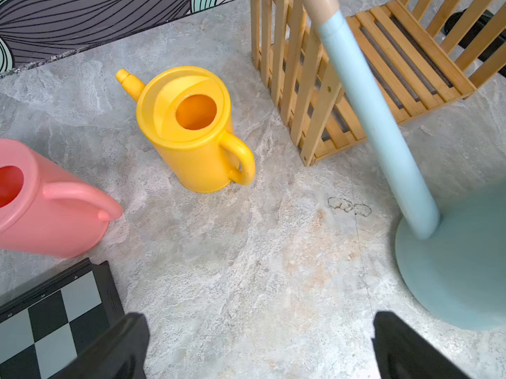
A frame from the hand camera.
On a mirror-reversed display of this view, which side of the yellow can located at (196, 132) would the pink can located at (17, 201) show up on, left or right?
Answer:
Right.
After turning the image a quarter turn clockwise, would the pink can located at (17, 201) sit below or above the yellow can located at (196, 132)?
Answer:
Above.
